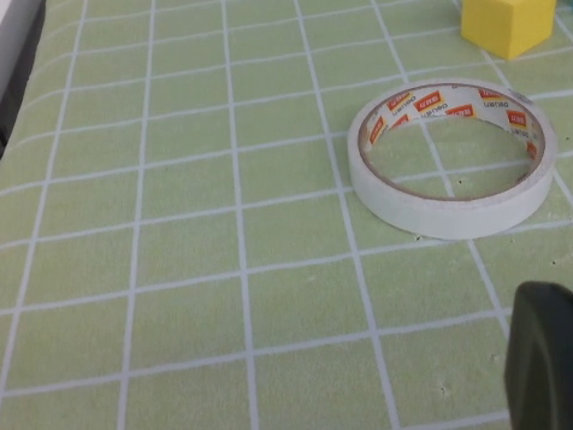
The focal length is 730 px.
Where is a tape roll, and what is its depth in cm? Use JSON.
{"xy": [443, 218], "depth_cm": 32.0}
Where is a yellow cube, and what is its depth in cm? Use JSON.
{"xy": [509, 1], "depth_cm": 40.3}
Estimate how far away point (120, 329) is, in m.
0.311
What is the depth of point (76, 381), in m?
0.293
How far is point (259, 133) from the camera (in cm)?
40.2
